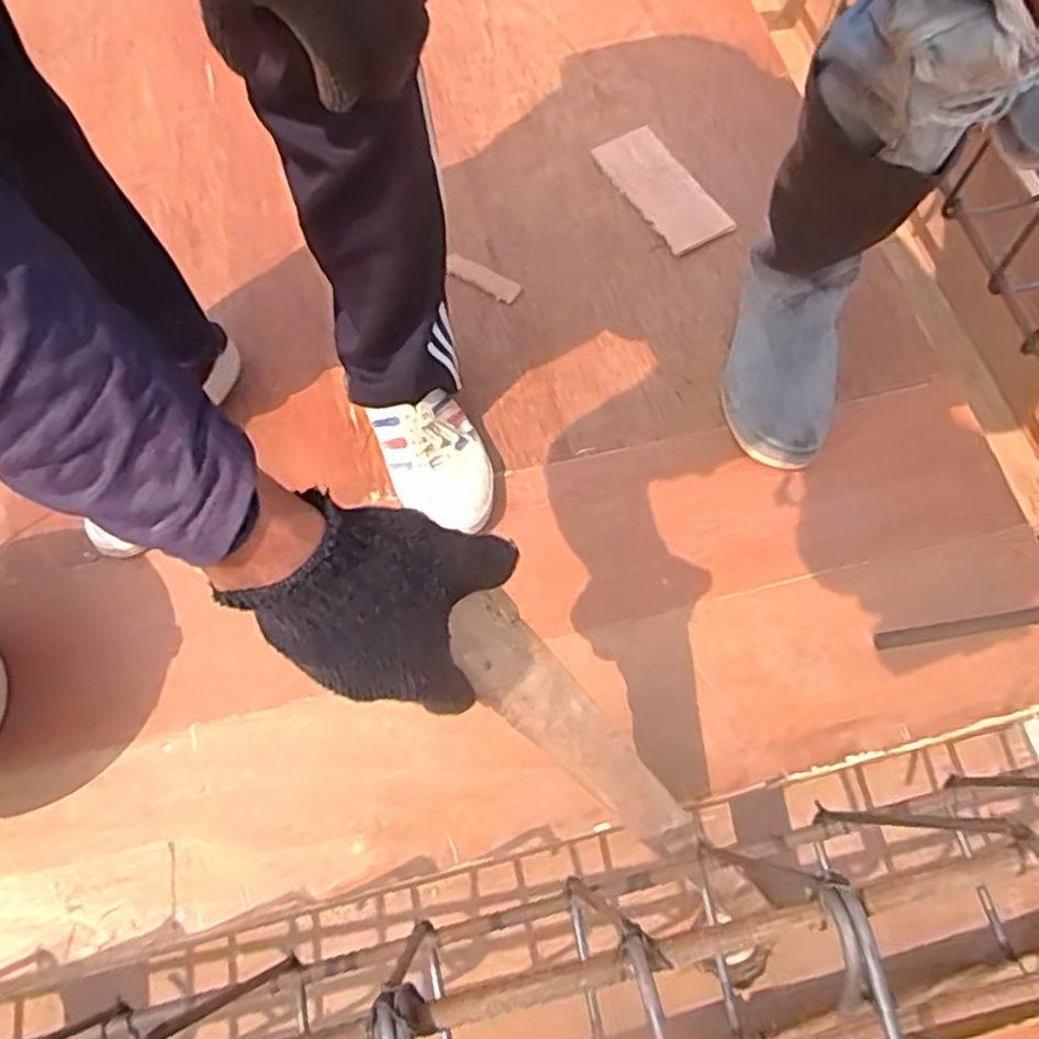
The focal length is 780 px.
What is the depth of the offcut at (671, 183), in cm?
92.2
